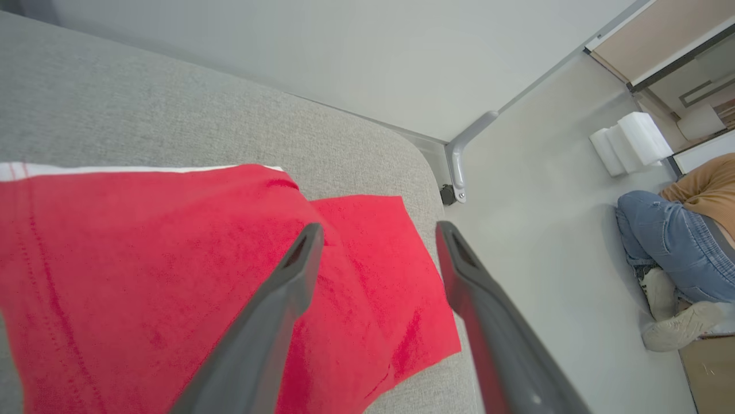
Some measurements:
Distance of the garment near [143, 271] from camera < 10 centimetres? no
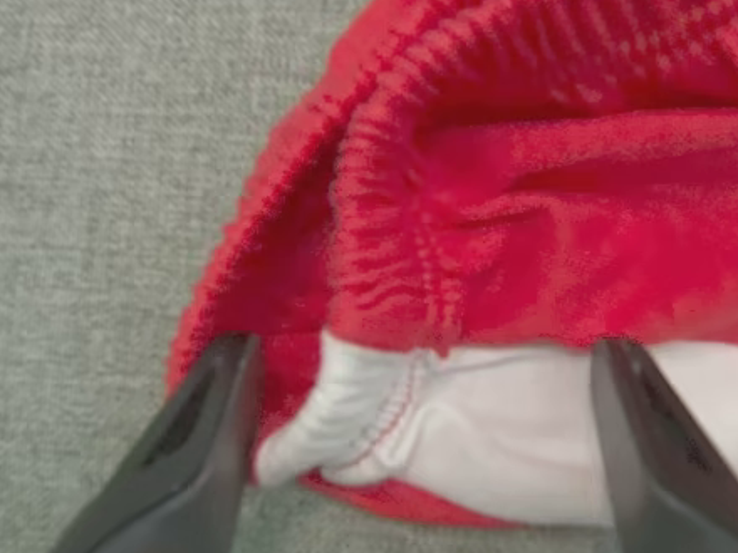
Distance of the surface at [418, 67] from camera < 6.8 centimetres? no
